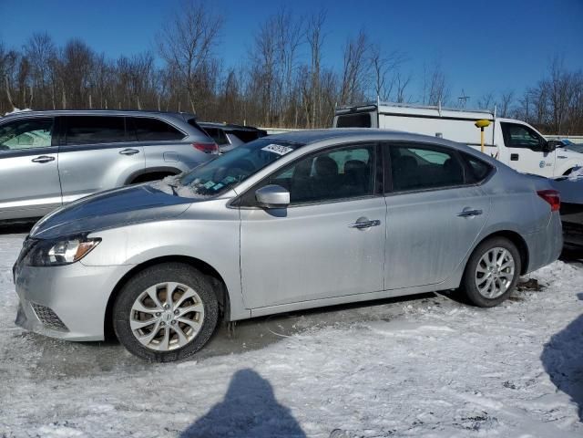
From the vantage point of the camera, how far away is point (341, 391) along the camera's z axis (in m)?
3.09

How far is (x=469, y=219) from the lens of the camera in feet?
14.0

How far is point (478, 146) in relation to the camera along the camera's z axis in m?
12.3

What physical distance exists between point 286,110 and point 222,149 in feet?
77.1

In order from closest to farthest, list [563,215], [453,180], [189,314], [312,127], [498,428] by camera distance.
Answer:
1. [498,428]
2. [189,314]
3. [453,180]
4. [563,215]
5. [312,127]

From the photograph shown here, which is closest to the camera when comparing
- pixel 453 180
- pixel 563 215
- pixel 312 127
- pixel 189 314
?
pixel 189 314

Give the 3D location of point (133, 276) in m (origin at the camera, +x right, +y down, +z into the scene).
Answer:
(-1.08, 0.39, 3.35)

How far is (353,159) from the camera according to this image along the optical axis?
4.04 metres

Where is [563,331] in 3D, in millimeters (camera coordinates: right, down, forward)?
(2269, 939, 4105)

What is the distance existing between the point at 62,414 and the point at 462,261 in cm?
329

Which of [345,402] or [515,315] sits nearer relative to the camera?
[345,402]

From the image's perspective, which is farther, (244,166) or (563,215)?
(563,215)

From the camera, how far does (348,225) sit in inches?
151

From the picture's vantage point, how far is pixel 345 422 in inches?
109

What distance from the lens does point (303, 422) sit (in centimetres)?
277

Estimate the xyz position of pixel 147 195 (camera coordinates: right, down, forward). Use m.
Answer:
(-1.14, -0.18, 3.88)

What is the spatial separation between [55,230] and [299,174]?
181 centimetres

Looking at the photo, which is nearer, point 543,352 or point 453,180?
point 543,352

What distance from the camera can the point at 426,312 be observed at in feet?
14.6

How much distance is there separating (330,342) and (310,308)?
499mm

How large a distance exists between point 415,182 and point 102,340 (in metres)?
2.78

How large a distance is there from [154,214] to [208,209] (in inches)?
14.8

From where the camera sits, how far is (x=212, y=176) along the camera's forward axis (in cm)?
411
